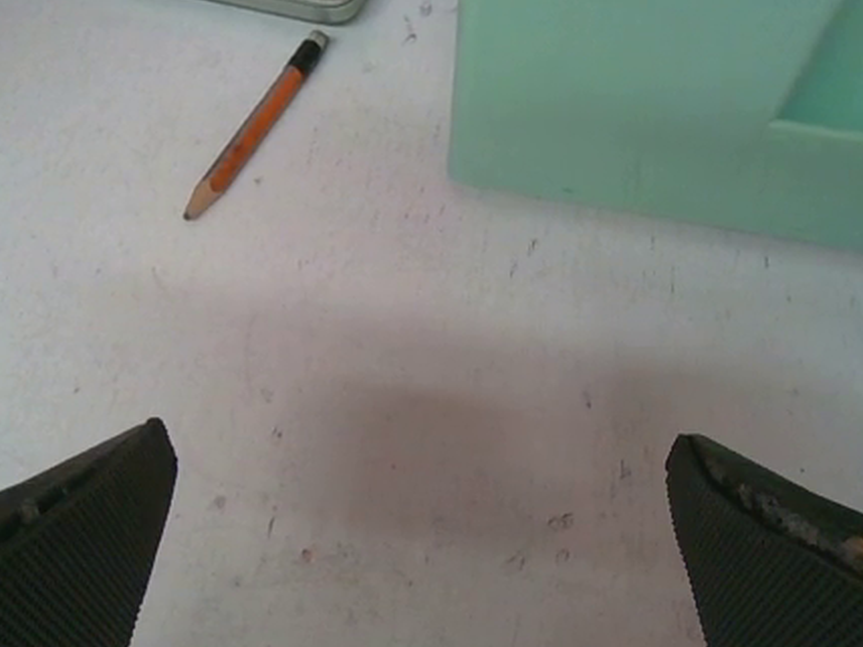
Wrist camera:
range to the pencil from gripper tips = 0.142 m.
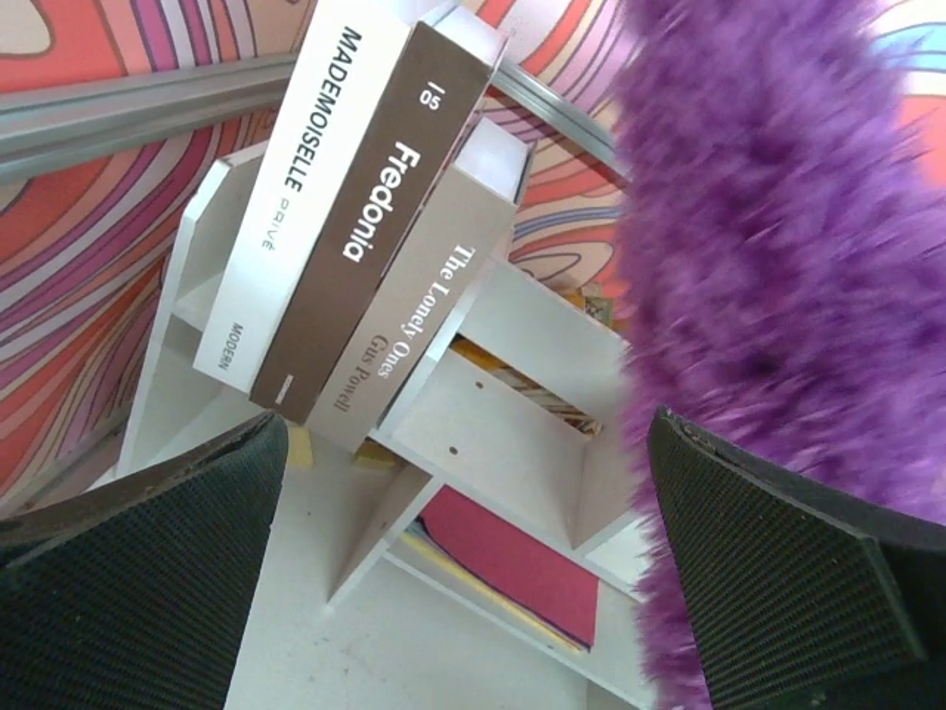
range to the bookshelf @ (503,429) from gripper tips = 0.380 m.
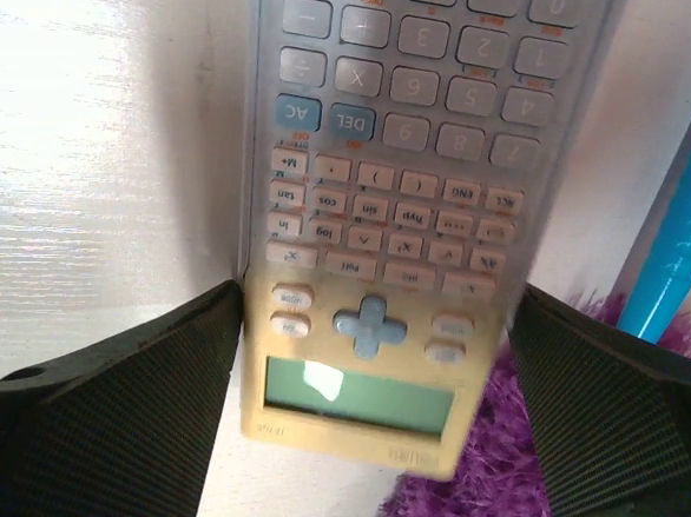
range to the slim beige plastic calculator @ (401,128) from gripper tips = 0.062 m.
